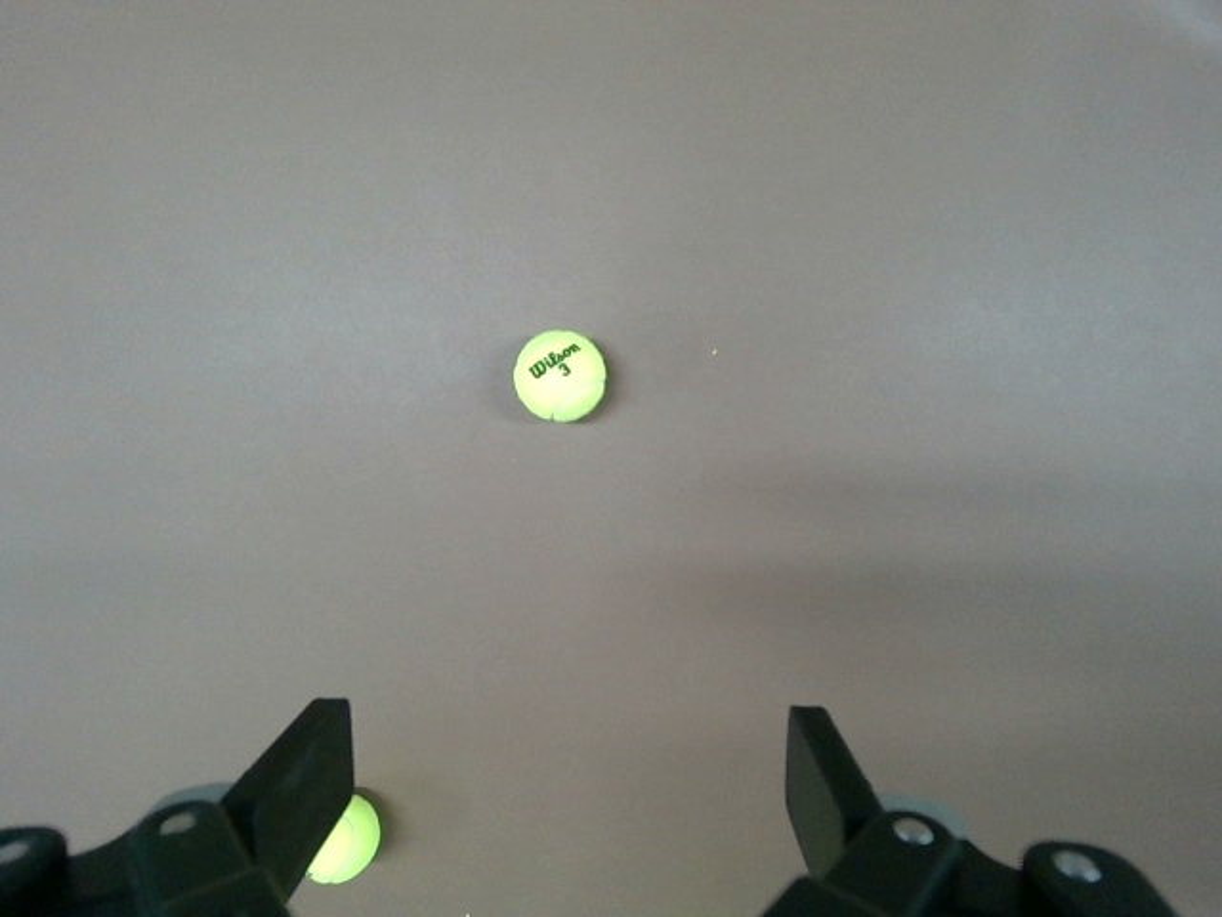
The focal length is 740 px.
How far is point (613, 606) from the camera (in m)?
0.614
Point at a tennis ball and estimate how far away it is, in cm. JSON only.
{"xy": [562, 367], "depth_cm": 53.6}
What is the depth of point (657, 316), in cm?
58.9
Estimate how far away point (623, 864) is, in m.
0.637
